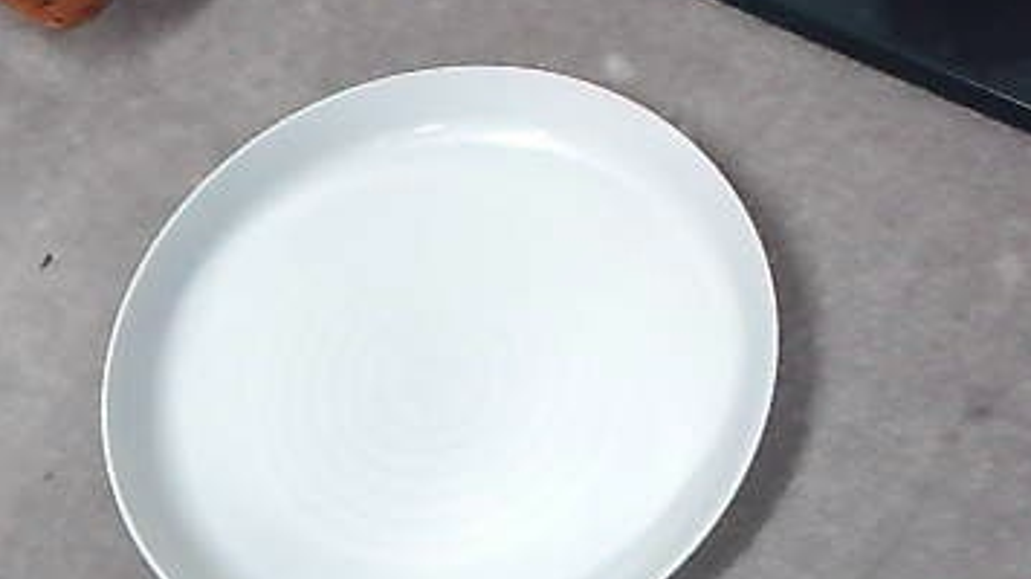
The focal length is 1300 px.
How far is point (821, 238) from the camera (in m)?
0.354
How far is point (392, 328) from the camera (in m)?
0.376
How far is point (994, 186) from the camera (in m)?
0.346
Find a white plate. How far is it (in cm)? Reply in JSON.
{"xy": [441, 369], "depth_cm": 36.7}
